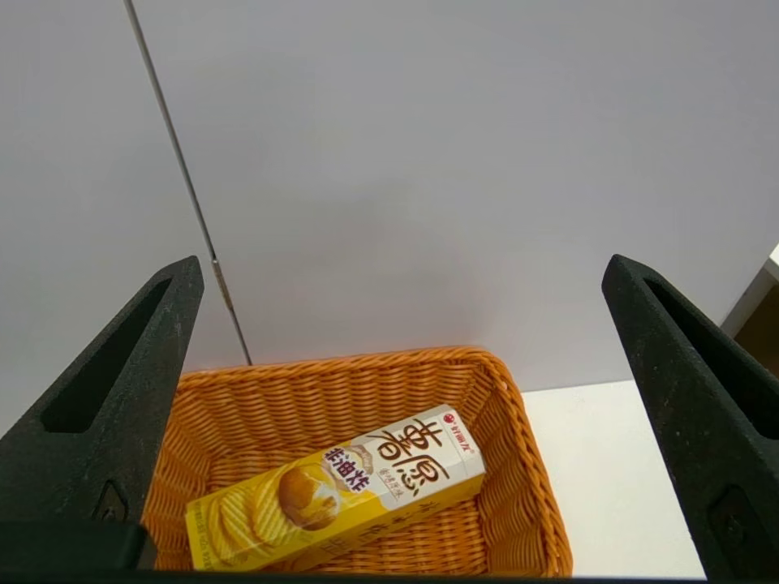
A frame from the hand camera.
Not the length, the width: how wide is the yellow snack box near (281, 521)? Round it.
=> I'd put it at 7 cm.
Which of the orange basket near (259, 414) or the yellow snack box near (281, 521) is the shorter distance from the camera?
=> Looks like the yellow snack box.
Length of the yellow snack box near (281, 521) (longest side)? Round it.
=> I make the yellow snack box near (281, 521) about 21 cm.
